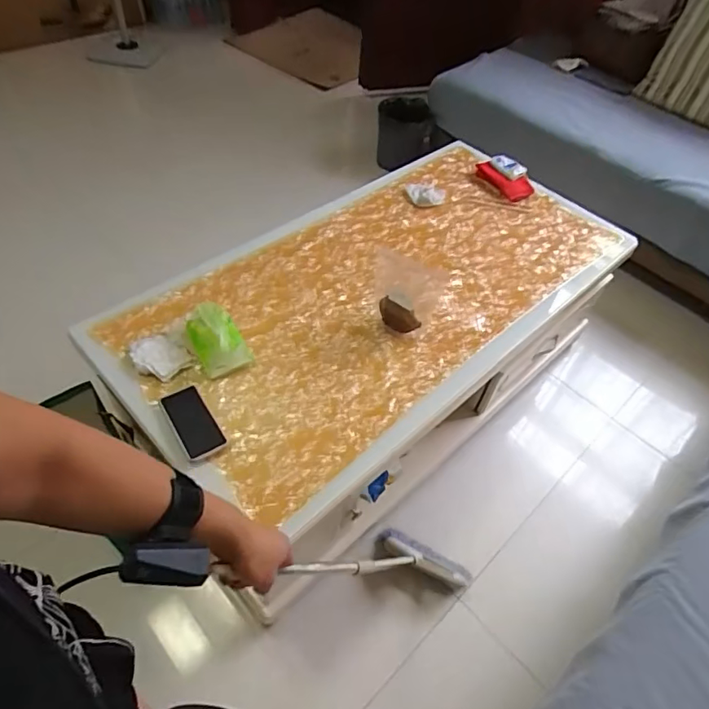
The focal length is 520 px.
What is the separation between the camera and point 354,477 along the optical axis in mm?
1009

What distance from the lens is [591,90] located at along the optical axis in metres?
2.195

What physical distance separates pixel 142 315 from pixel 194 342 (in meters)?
0.147

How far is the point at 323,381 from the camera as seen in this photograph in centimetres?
112.1

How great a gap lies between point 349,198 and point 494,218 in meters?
0.439

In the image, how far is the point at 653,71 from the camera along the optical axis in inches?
86.53

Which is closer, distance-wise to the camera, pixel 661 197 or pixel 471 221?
pixel 471 221

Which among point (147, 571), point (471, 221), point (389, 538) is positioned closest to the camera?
point (147, 571)

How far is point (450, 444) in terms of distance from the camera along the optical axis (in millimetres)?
1466

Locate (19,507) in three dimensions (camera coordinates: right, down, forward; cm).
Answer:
(-24.5, 11.2, 38.1)

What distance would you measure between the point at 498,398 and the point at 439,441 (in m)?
0.251

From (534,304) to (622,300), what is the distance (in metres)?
0.736

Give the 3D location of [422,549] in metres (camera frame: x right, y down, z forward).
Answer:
(0.175, 0.503, 1.342)

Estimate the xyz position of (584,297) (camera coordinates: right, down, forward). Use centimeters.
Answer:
(64.0, -15.7, 144.9)

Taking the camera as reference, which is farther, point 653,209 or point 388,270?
point 653,209

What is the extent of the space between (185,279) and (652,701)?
1.274 metres

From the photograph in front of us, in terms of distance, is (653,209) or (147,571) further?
(653,209)

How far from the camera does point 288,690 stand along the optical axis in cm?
115.0

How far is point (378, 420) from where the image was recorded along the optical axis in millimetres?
1072

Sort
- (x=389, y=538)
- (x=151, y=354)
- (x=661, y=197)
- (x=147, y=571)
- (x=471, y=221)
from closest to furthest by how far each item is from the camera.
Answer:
1. (x=147, y=571)
2. (x=151, y=354)
3. (x=389, y=538)
4. (x=471, y=221)
5. (x=661, y=197)

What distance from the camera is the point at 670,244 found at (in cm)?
193.5

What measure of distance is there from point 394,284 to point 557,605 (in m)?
0.868

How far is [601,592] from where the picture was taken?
122.0 cm
